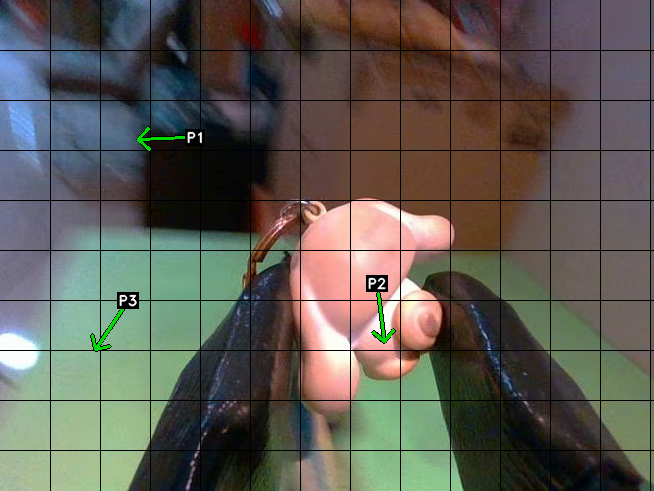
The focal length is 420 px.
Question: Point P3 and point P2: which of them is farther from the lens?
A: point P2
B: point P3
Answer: B

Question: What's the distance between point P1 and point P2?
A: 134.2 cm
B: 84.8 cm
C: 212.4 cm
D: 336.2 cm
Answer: B

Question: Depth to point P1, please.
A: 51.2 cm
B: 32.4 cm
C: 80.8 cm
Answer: C

